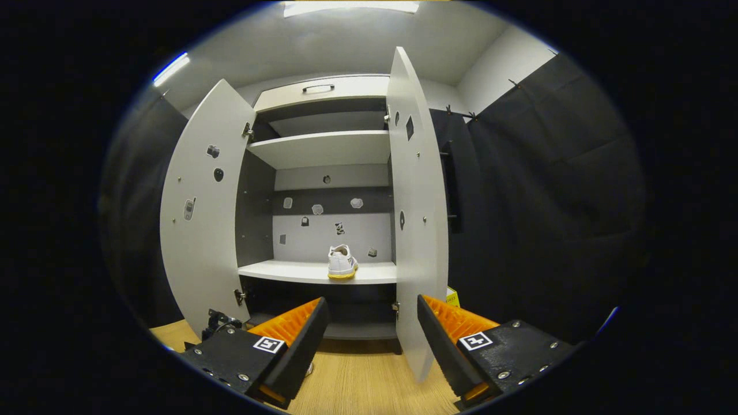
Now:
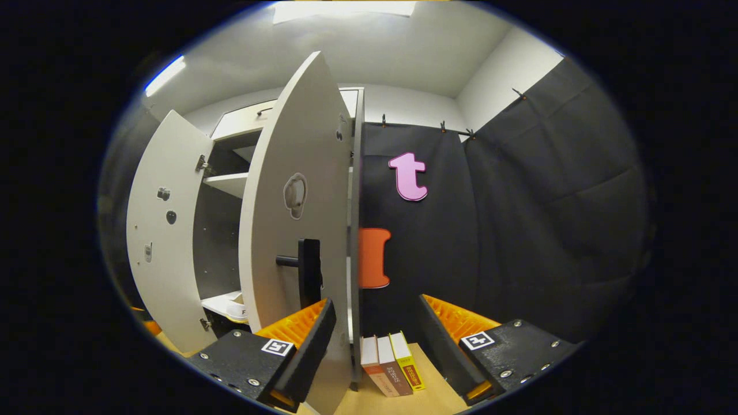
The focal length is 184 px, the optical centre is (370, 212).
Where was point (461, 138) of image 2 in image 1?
[465, 120]
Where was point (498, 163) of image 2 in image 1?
[498, 140]
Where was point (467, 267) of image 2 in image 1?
[479, 227]
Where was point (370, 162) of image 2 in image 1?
hidden
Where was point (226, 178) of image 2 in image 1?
[274, 141]
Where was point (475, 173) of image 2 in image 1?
[479, 149]
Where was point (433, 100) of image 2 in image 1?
[435, 87]
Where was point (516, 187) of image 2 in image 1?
[515, 159]
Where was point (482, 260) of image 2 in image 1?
[491, 222]
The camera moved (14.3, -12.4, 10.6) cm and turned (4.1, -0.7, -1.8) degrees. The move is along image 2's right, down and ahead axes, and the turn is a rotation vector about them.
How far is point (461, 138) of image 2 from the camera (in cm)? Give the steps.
In image 1: (465, 120)
Lens distortion: too large to triangulate
Depth ≈ 104.6 cm
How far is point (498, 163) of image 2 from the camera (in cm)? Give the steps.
In image 1: (498, 140)
Lens distortion: too large to triangulate
Depth ≈ 77.5 cm
